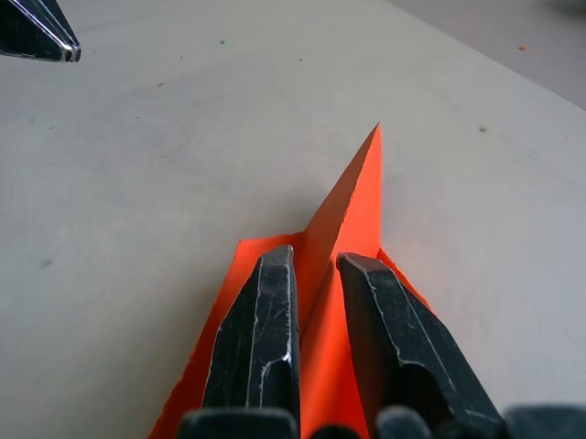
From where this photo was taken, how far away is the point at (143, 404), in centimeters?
Roughly 11.7 cm.

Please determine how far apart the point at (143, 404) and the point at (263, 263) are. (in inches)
Roughly 2.9 in.

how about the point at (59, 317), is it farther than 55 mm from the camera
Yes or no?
Yes.

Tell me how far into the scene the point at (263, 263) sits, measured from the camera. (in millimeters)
Roughly 84 mm.

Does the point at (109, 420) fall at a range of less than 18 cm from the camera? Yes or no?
Yes.

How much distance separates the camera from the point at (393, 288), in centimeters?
Roughly 7.5 cm.

